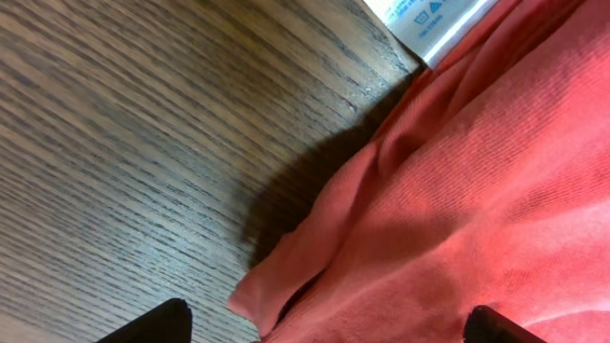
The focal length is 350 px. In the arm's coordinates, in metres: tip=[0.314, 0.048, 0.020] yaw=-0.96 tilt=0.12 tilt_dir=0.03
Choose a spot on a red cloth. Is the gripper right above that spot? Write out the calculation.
Red cloth: at (556, 242)
Going straight down, the gripper lands at: (325, 299)
Error right in the image ≈ 0.079 m
Error up in the image ≈ 0.010 m
Image right, in the arm's axes = (cos(yaw), sin(yaw)) = (cos(-0.96), sin(-0.96)) = (0.574, -0.819)
Image up, in the arm's axes = (-sin(yaw), cos(yaw)) = (0.819, 0.574)
Move = error right × image right + error up × image up = 0.079 × (0.574, -0.819) + 0.010 × (0.819, 0.574) = (0.054, -0.059) m
Goal = tip + move = (0.314, 0.048) + (0.054, -0.059) = (0.368, -0.011) m
Distance to move = √(0.054² + (-0.059)²) = 0.080 m
Lined up (within 0.02 m)? 0.080 ≥ 0.02, so no
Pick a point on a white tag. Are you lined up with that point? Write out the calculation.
White tag: at (429, 23)
Going straight down, the gripper lands at: (325, 299)
Error right in the image ≈ 0.029 m
Error up in the image ≈ 0.077 m
Image right, in the arm's axes = (cos(yaw), sin(yaw)) = (cos(-0.96), sin(-0.96)) = (0.574, -0.819)
Image up, in the arm's axes = (-sin(yaw), cos(yaw)) = (0.819, 0.574)
Move = error right × image right + error up × image up = 0.029 × (0.574, -0.819) + 0.077 × (0.819, 0.574) = (0.080, 0.020) m
Goal = tip + move = (0.314, 0.048) + (0.080, 0.020) = (0.394, 0.068) m
Distance to move = √(0.080² + 0.020²) = 0.082 m
Lined up (within 0.02 m)? 0.082 ≥ 0.02, so no
